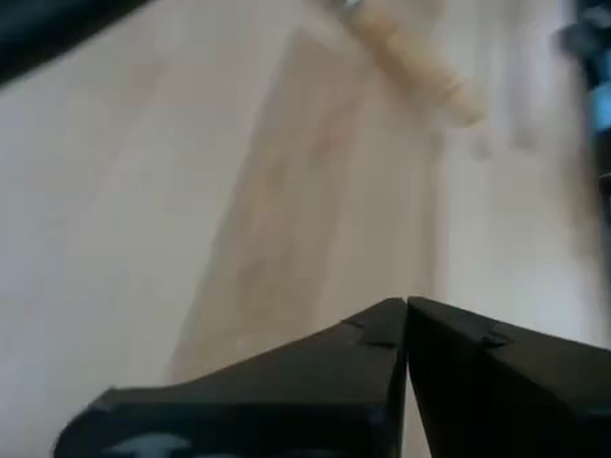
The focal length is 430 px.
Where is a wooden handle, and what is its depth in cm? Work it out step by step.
Position in the image: (405, 48)
Edge pixels: (406, 75), (431, 47)
Apparent size = √((431 − 406)² + (75 − 47)²) = 38 px
Physical size ≈ 2.1 cm
Distance from the camera = focal length × physical size ÷ apparent size = 430 × 2.1 ÷ 38 = 23.8 cm
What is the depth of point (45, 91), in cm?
15.6
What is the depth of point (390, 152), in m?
0.227
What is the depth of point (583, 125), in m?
0.337
